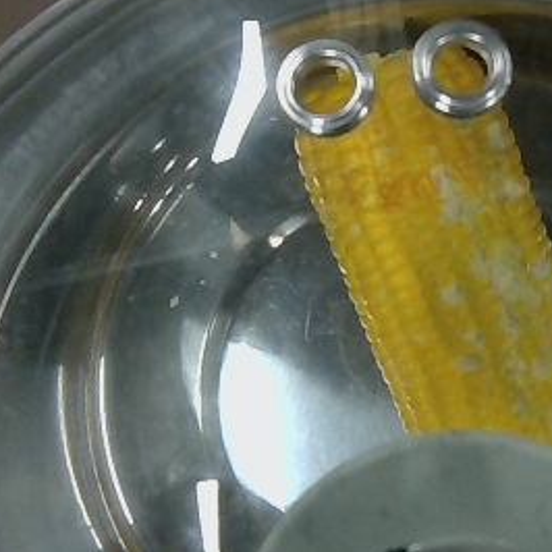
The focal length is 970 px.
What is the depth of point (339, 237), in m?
0.229
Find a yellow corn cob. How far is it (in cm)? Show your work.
Position in the image: (424, 206)
Opposite edges: (360, 314), (551, 245)
Span in pixels = sqrt((551 - 360)^2 + (314 - 245)^2) = 203 px
Physical span ≈ 4.9 cm
Depth = focal length * physical span / span in pixels = 970 * 4.9 / 203 = 23.4 cm
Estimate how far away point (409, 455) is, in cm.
15.4
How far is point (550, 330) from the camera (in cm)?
23.0
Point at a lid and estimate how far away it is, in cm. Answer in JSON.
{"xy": [88, 357], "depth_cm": 25.0}
